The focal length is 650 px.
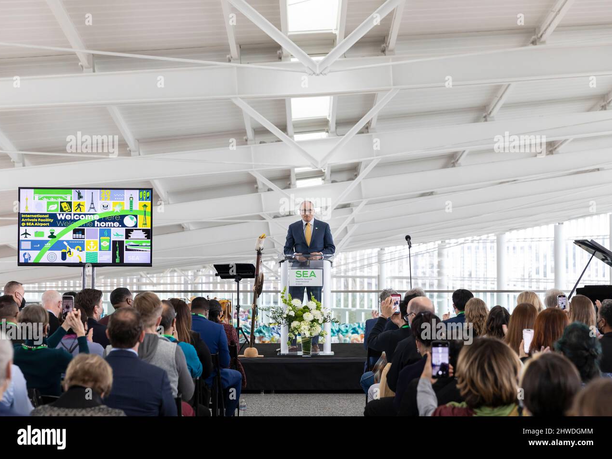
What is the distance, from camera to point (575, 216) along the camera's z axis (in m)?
26.4

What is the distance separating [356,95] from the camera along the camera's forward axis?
32.5ft

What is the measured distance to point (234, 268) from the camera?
8210mm

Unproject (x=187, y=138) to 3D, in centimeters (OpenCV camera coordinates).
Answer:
(-197, -153, 1094)

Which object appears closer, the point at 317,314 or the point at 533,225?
the point at 317,314

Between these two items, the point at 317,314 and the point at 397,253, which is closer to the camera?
the point at 317,314

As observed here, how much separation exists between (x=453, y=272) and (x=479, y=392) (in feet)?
125

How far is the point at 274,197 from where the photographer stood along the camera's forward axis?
1391 centimetres

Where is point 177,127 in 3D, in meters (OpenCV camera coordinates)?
(-2.03, -1.61, 10.35)

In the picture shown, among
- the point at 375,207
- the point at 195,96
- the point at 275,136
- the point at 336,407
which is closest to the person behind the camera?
the point at 336,407

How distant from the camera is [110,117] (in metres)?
9.52

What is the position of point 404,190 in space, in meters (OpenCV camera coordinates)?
(2.04, -0.80, 13.58)

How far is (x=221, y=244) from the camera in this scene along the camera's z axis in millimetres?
18060

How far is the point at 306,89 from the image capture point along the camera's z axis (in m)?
7.91

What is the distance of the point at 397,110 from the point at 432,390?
331 inches

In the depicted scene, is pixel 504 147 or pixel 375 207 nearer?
pixel 504 147

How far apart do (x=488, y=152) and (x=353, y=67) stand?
25.1 ft

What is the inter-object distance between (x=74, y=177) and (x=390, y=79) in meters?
5.52

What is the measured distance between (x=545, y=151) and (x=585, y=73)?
6.49 meters

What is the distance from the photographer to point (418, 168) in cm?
1437

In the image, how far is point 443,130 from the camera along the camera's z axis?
35.4ft

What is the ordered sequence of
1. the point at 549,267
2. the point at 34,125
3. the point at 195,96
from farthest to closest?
the point at 549,267, the point at 34,125, the point at 195,96

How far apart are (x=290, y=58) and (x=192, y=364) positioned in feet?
16.2
